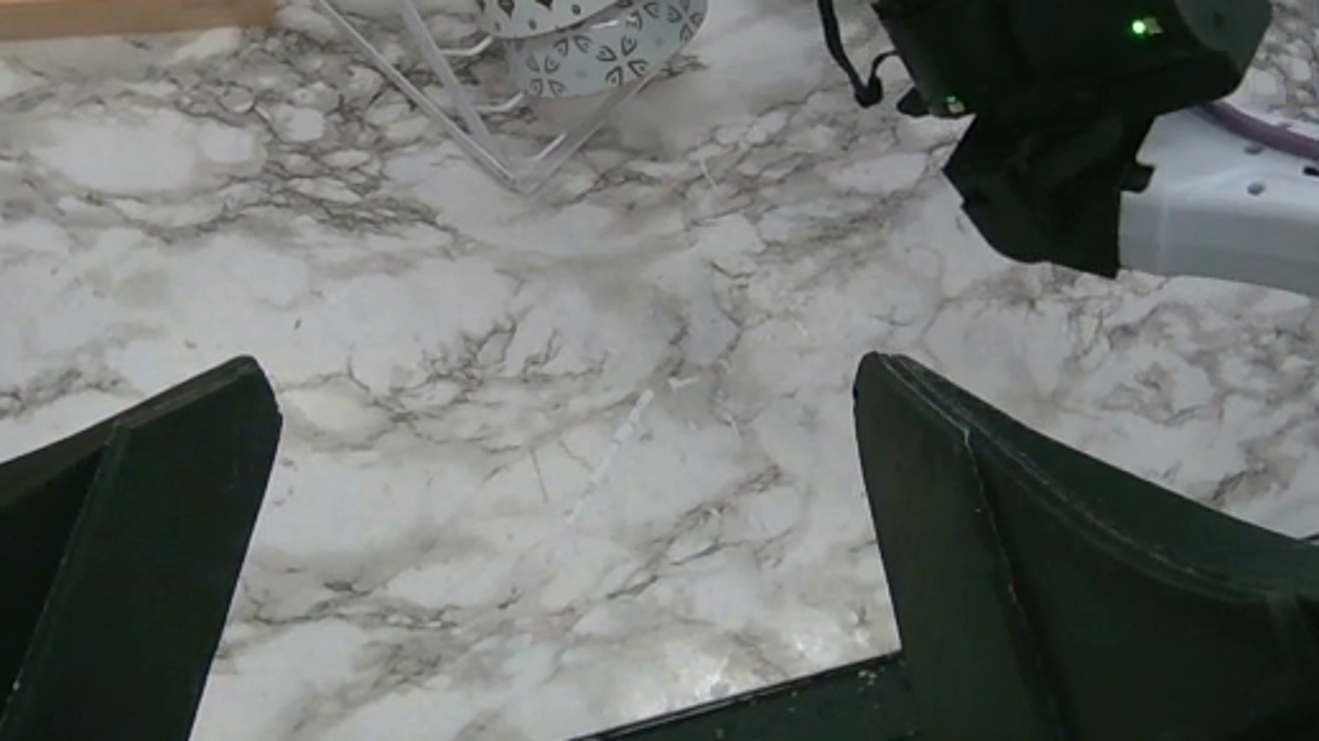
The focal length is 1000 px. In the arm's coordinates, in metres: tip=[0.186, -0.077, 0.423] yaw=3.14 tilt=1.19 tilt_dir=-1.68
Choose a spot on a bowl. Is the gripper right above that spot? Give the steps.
Bowl: pixel (612, 52)
Where the gripper would land: (402, 510)
Gap right in the picture ≈ 0.085 m
Gap up in the picture ≈ 0.216 m
Picture right, in the arm's axes = (cos(yaw), sin(yaw)) = (cos(3.14), sin(3.14)) = (-1.000, 0.002)
Picture up, in the arm's axes = (-sin(yaw), cos(yaw)) = (-0.002, -1.000)
Move = gap right × picture right + gap up × picture up = 0.085 × (-1.000, 0.002) + 0.216 × (-0.002, -1.000) = (-0.085, -0.216) m
New position = tip + move = (0.186, -0.077) + (-0.085, -0.216) = (0.101, -0.293) m
Length of the move = √((-0.085)² + (-0.216)²) = 0.232 m
Lined up (within 0.02 m)? 0.232 ≥ 0.02, so no
